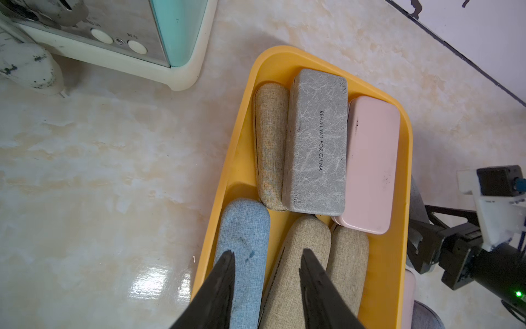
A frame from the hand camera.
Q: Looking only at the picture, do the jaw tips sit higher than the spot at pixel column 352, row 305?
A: Yes
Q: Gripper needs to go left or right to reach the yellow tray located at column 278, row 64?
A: Right
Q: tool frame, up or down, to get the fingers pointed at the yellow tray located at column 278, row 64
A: Up
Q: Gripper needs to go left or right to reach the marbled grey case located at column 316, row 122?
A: Right
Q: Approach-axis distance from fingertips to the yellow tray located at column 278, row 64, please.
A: 18.4 centimetres
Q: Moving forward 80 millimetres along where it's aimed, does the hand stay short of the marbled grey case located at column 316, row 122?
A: Yes
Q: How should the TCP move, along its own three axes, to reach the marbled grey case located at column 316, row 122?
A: 6.1 centimetres right, then 2.7 centimetres up, then 14.4 centimetres forward
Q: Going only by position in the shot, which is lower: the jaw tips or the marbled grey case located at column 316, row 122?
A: The jaw tips
